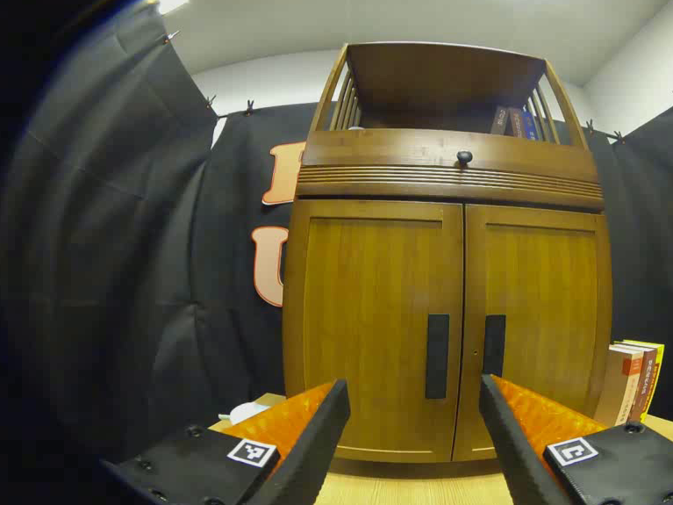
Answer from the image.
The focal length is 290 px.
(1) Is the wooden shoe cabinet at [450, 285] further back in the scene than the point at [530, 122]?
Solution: No
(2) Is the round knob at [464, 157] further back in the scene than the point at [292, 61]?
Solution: No
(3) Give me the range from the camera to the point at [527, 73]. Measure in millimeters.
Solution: ~527 millimeters
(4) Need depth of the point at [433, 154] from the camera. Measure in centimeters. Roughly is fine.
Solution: ~44 centimeters
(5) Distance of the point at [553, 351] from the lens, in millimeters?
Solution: ~329 millimeters
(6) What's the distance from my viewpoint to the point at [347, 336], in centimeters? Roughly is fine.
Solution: ~41 centimeters
